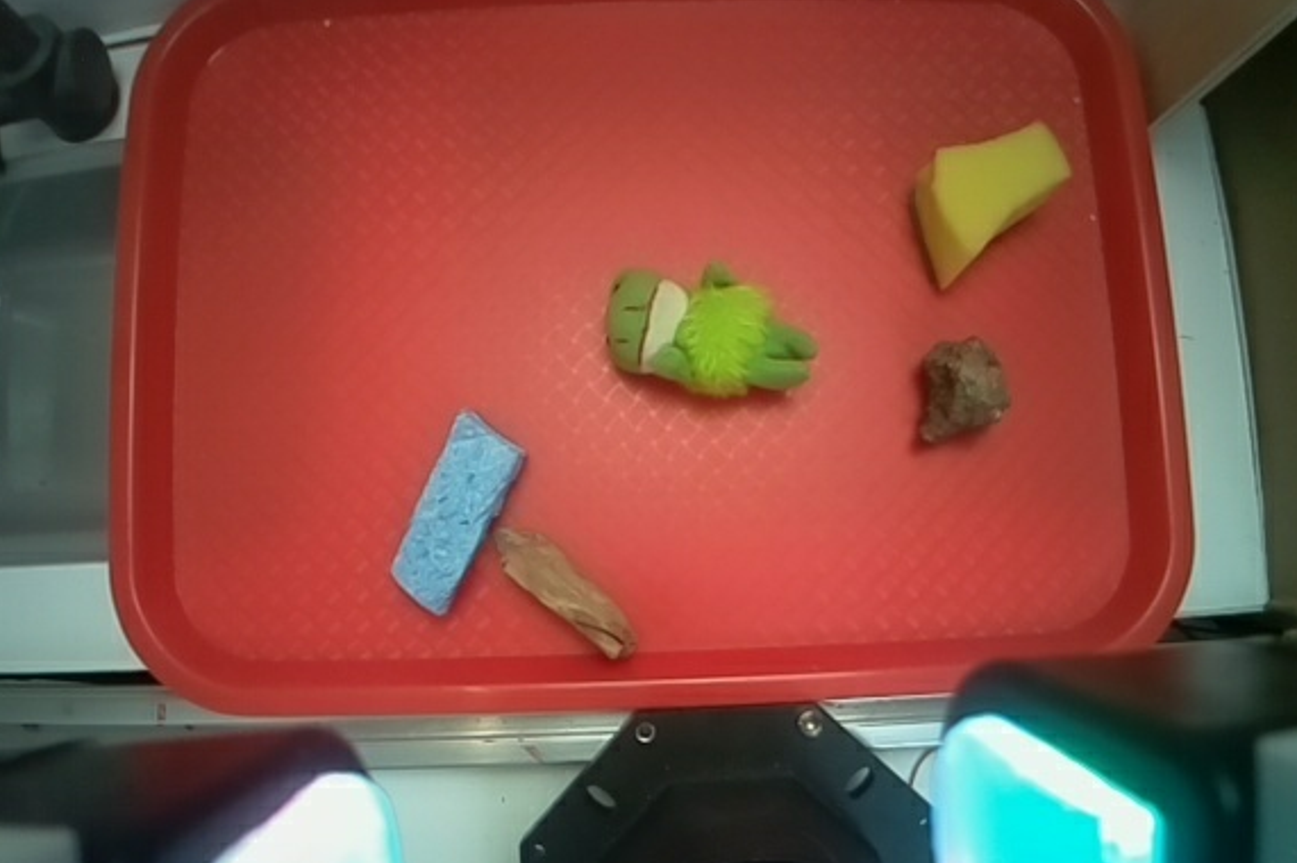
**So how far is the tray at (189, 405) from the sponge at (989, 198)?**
308 millimeters

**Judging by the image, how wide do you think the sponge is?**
38 millimeters

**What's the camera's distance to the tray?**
276 millimeters

